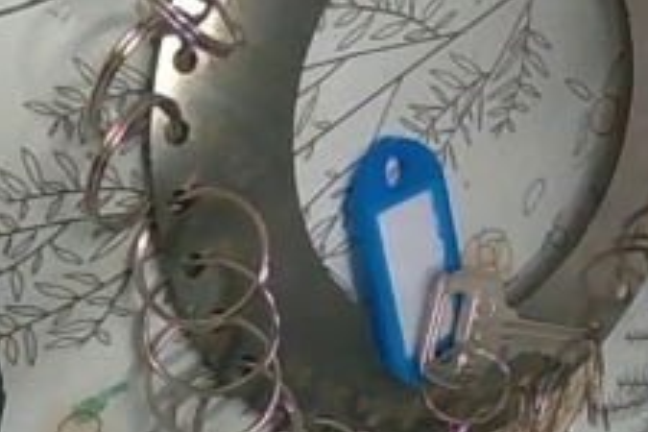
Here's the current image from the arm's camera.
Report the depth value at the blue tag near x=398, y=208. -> about 0.213 metres
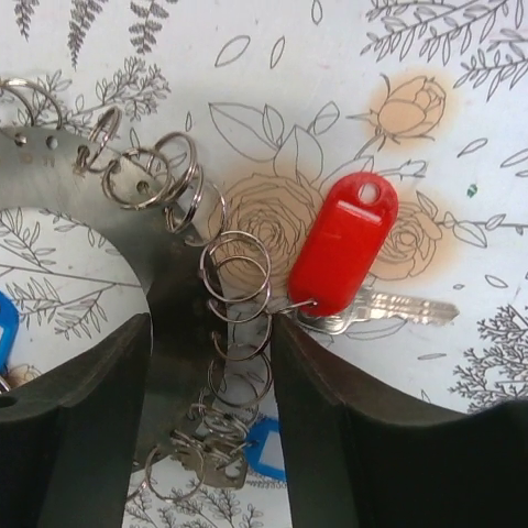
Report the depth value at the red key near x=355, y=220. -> about 0.133 metres
